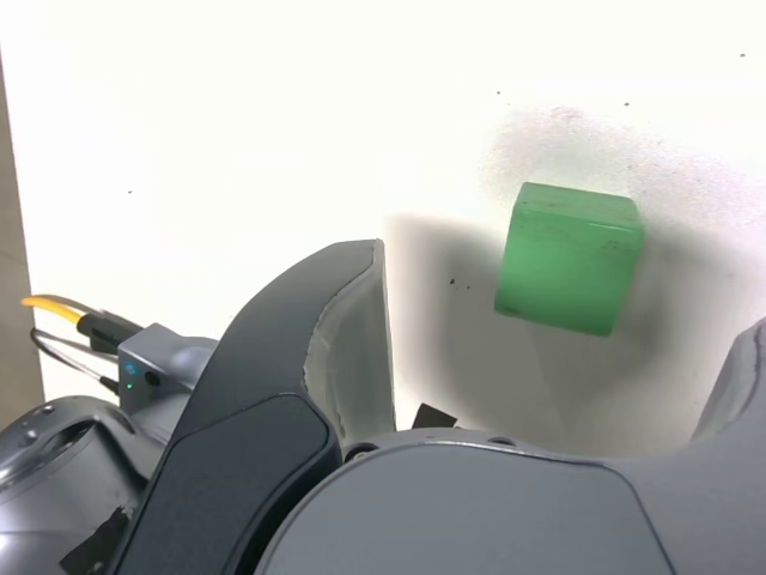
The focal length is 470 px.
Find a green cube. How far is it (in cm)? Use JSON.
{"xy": [569, 261], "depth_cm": 14.9}
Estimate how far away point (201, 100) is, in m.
0.22
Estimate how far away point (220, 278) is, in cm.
25.9
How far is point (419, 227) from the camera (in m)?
0.21
